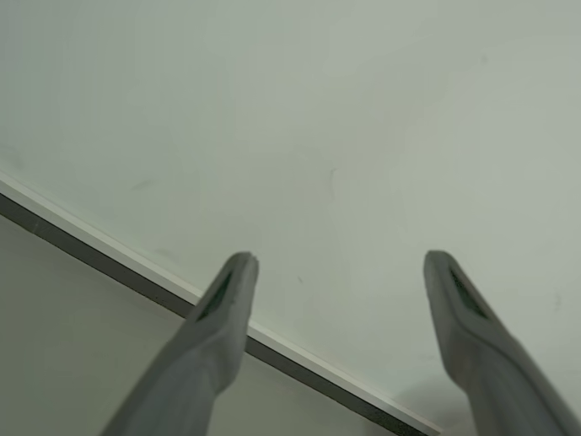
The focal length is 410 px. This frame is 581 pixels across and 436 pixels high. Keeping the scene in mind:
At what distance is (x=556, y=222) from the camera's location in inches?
22.23

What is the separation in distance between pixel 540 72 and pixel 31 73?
0.64 metres

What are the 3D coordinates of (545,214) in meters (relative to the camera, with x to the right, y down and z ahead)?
(0.369, -0.005, 0.562)

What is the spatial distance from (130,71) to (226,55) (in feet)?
0.42

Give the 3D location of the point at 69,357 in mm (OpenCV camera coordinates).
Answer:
(-304, 194, 585)

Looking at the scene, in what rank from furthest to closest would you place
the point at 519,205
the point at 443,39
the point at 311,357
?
the point at 311,357, the point at 519,205, the point at 443,39

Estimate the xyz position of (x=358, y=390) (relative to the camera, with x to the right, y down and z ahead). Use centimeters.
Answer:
(13.3, 33.4, 77.7)

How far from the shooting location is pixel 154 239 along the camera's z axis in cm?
67.0

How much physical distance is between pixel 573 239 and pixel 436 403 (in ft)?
1.41

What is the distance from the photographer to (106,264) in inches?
27.75

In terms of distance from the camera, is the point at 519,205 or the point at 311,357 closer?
the point at 519,205

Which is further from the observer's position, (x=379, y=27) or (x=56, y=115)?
(x=56, y=115)

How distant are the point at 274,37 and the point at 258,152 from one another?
0.15 metres

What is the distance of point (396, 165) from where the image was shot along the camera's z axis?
1.827ft

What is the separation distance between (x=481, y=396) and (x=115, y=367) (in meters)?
0.64

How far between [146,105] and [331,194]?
27.4 cm

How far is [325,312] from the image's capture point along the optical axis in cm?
70.5

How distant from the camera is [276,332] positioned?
0.74 meters

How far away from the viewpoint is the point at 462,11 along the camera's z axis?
458 millimetres

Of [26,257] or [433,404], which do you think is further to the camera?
[433,404]

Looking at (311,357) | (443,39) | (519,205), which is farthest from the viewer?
(311,357)

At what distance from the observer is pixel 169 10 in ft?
1.65

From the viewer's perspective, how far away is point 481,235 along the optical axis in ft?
1.94
